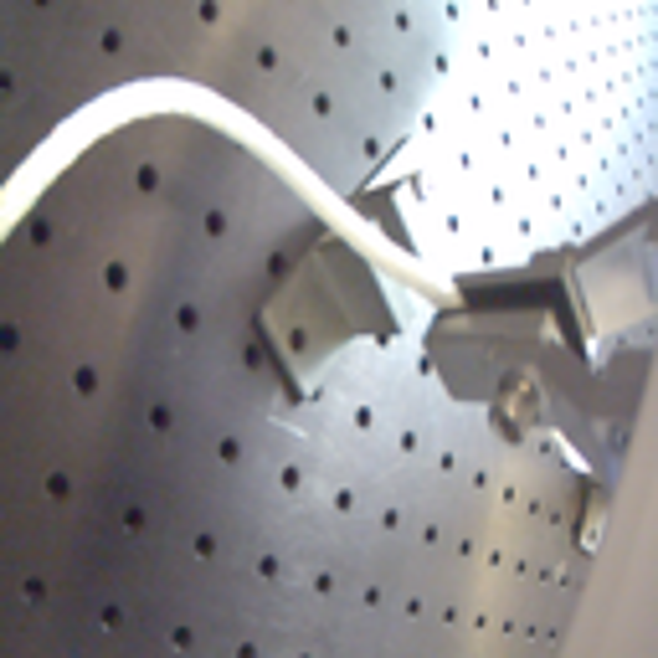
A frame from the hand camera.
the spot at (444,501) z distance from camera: 23.0 centimetres.
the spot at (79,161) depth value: 14.4 centimetres.
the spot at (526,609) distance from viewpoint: 27.0 centimetres.
